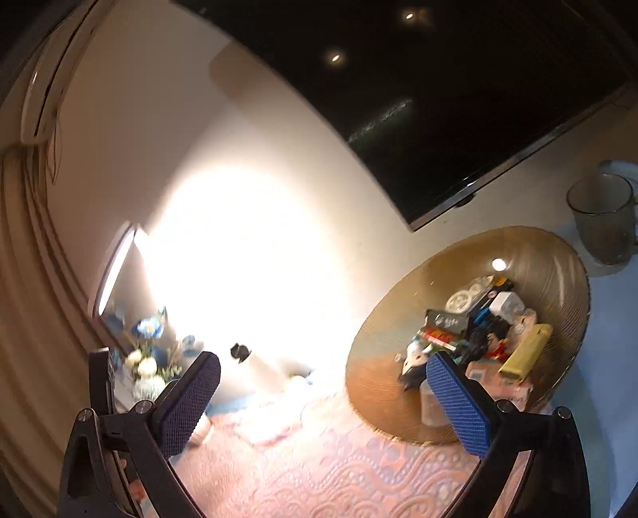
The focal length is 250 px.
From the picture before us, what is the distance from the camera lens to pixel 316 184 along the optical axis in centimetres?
33.2

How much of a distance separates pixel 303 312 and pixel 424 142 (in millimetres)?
332

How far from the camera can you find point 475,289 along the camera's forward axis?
0.27 m

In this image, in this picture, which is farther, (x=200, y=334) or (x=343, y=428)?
(x=200, y=334)

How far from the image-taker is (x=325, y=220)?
352mm

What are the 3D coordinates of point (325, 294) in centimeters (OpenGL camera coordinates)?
(0.7, -2.1, -40.5)

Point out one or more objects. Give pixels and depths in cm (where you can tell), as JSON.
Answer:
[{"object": "clear glass cup", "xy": [602, 219]}, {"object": "white block", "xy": [505, 305], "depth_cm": 20.8}, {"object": "dark screen", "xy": [438, 99], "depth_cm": 16.2}]

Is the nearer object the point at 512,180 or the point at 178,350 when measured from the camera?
the point at 512,180

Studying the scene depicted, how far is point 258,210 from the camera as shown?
0.37 meters

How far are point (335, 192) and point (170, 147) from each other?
33.2 centimetres

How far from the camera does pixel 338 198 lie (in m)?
0.33

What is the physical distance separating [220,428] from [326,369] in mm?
306

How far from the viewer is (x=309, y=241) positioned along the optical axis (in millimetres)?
372

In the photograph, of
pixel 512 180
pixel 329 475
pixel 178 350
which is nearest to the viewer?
pixel 329 475

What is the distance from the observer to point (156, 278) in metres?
0.49

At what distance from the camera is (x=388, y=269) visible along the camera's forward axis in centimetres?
36.2

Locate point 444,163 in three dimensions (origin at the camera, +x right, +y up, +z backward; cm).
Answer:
(11.5, 11.0, -19.0)

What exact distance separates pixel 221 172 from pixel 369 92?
10.80 inches
